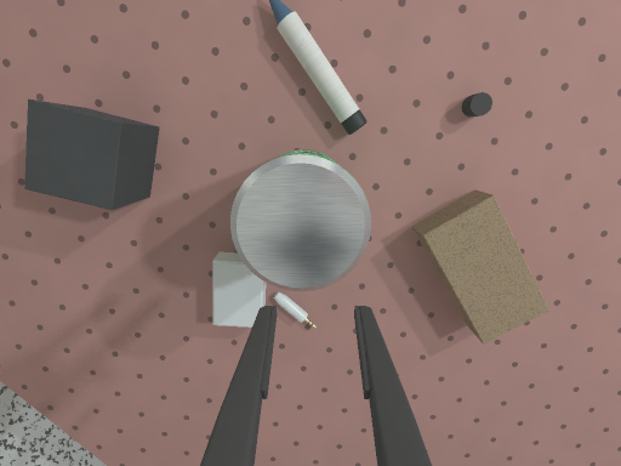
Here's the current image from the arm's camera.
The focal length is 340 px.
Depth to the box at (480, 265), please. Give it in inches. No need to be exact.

Around 10 inches.

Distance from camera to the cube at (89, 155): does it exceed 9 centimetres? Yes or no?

Yes.

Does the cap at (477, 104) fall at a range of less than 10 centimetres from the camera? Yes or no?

No.

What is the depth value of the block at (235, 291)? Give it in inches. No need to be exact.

Around 11 inches.

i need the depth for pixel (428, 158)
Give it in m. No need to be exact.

It's roughly 0.27 metres from the lens.

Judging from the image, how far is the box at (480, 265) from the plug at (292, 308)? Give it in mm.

Roughly 157 millimetres in a straight line.

